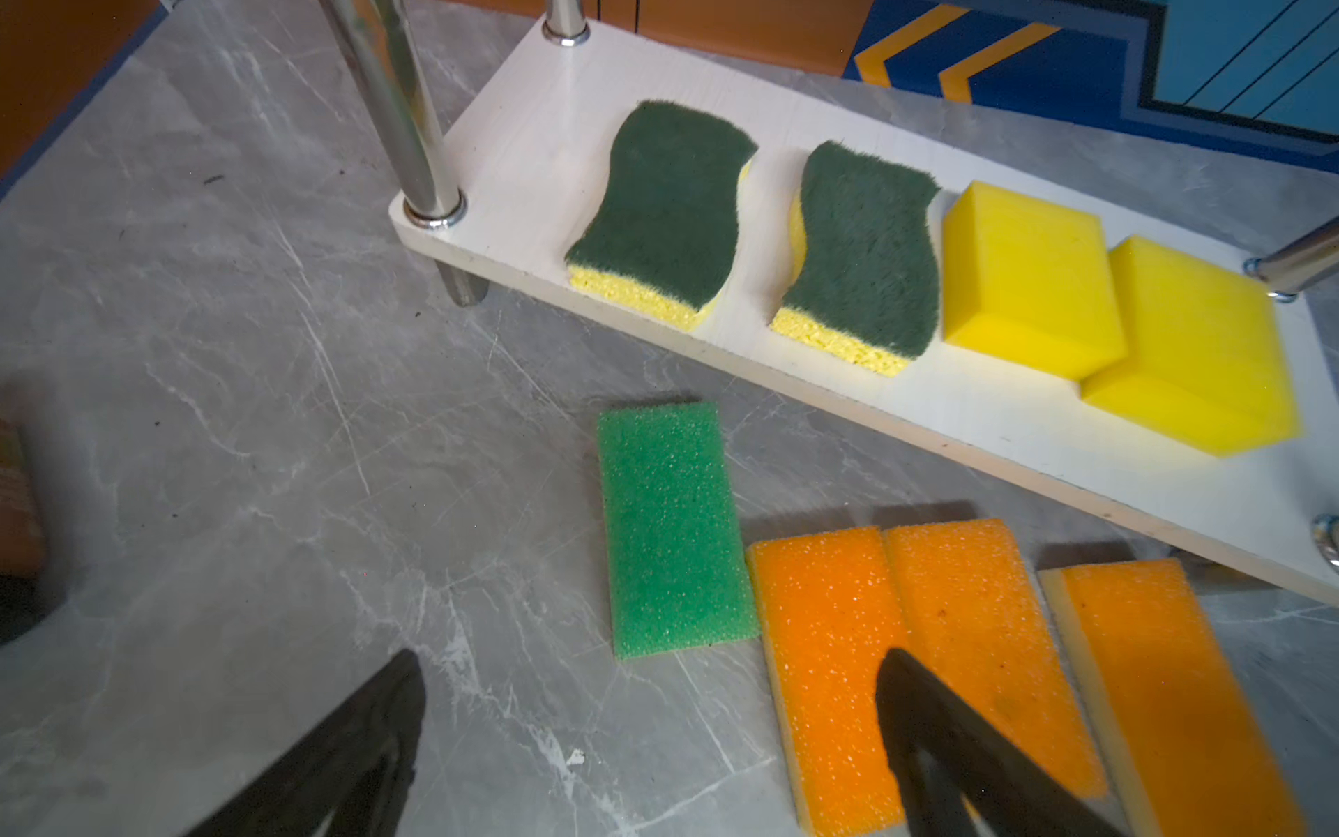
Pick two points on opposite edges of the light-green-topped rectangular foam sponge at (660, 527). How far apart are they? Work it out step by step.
True size ≈ 6.6 cm
Opposite edges: (607, 536), (736, 515)
Apparent size = √((736 − 607)² + (536 − 515)²) = 131 px
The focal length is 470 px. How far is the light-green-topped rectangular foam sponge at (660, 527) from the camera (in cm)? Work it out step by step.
Distance from the camera = focal length × true size / apparent size = 470 × 6.6 / 131 = 23.7 cm
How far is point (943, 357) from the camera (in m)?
0.23
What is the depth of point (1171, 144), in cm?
44.3
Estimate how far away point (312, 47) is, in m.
0.37
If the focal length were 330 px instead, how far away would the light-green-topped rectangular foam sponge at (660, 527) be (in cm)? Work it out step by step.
Distance from the camera = focal length × true size / apparent size = 330 × 6.6 / 131 = 16.6 cm
